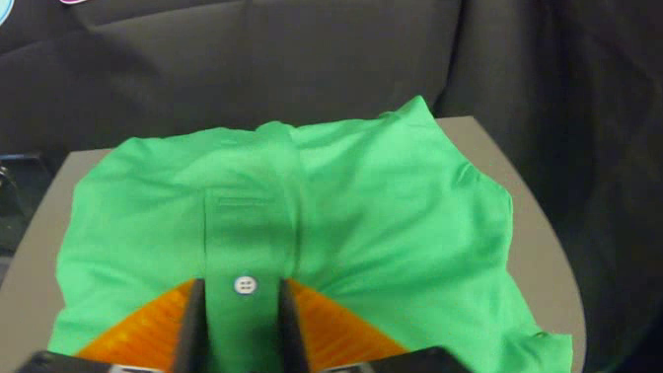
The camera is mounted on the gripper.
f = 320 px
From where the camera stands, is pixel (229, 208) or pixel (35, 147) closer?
Pixel (229, 208).
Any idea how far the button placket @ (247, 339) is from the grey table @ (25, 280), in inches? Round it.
6 inches.
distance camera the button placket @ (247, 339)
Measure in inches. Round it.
4 inches.
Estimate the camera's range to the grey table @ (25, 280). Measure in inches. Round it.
5 inches.
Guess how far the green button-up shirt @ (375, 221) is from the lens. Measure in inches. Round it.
6 inches.
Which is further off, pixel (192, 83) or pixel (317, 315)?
Pixel (192, 83).
